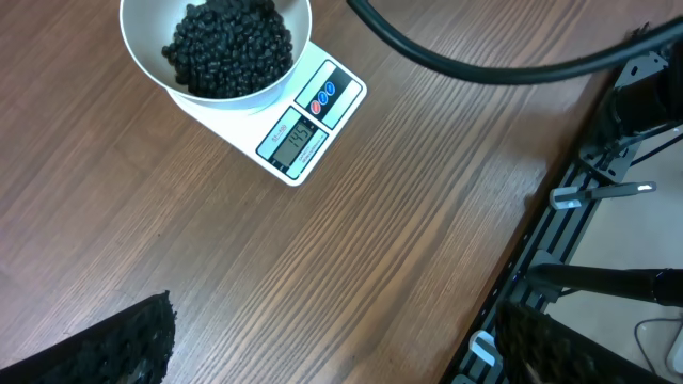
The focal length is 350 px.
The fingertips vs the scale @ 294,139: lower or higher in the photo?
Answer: Lower
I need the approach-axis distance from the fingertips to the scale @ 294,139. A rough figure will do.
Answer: 305 millimetres
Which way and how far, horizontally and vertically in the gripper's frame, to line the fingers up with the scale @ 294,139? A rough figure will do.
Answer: Left by 54 millimetres, then down by 45 millimetres
